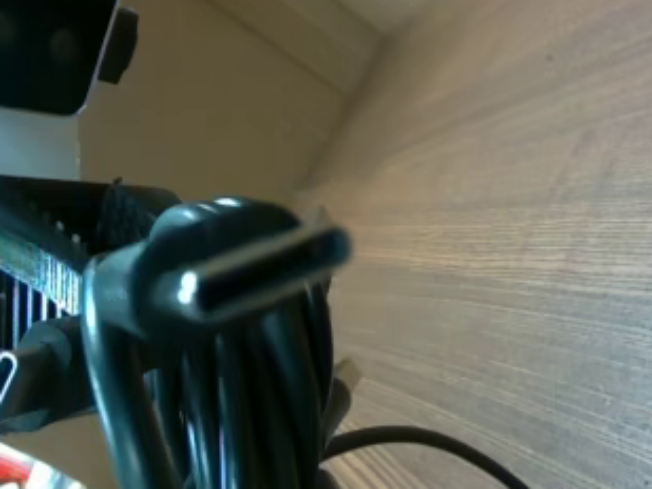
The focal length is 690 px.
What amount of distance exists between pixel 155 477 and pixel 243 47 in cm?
93.6

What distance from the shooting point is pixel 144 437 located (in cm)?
7.2

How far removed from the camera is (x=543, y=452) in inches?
11.87

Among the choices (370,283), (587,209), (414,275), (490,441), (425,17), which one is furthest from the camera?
(425,17)

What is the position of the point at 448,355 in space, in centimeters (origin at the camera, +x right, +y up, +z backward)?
(7.0, -6.5, -40.6)

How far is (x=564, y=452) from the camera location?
0.956ft

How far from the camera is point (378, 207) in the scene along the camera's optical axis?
646mm

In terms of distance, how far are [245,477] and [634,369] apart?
24.6 cm

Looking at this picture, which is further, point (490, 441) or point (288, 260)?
point (490, 441)

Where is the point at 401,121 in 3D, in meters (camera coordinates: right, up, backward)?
(0.077, 0.128, -0.721)

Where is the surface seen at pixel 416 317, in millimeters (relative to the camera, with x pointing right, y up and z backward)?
(60, -49, -465)

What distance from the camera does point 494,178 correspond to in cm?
47.7

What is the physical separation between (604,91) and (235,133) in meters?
0.61

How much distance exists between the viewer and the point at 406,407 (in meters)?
0.42

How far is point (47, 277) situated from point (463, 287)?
1.093 feet

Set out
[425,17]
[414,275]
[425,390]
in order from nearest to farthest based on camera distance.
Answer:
[425,390], [414,275], [425,17]

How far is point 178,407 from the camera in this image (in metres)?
0.08

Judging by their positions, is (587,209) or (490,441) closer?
(490,441)

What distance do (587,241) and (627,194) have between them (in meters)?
0.03

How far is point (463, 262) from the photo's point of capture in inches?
17.74

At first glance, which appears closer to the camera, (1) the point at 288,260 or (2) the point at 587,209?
(1) the point at 288,260

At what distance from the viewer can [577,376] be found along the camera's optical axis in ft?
1.01

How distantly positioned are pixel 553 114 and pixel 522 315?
15.5 cm
